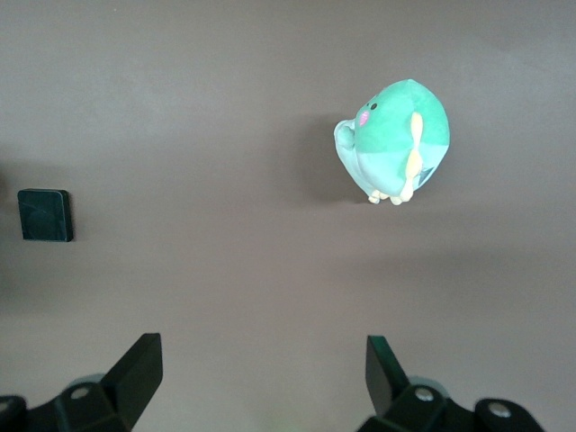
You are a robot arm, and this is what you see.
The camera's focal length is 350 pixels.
Query: How far back from the lens is the surface at (91, 353)? Tell me briefly.
Result: 0.620 m or so.
Query: how far away is the surface at (164, 216) from the camera in this shot
Tell me briefly.
Result: Roughly 0.564 m from the viewpoint.
Query: What's the camera's distance to the surface at (73, 396)? Answer in a sentence.
Result: It's 0.118 m away.
Query: So is the surface at (429, 346) further from the camera than 1 m, would you say? (yes/no)
Result: no
